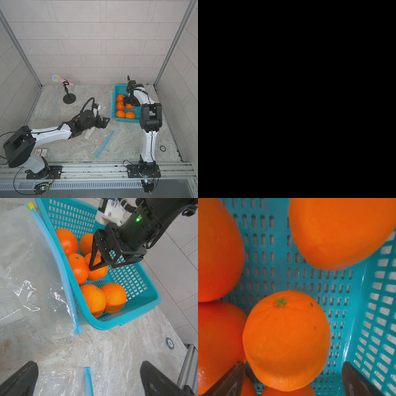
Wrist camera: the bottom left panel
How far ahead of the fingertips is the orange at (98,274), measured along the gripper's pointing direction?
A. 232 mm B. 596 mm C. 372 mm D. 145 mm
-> A
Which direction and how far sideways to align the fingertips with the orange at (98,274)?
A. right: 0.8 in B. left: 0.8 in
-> A
